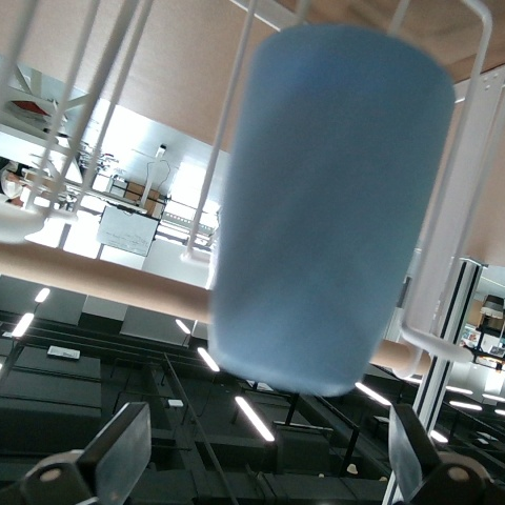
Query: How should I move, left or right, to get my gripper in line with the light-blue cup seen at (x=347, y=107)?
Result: Right
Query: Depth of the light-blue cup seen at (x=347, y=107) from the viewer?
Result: 11.1 cm
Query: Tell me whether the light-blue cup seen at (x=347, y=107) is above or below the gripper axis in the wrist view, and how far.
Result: Up by 10.7 cm
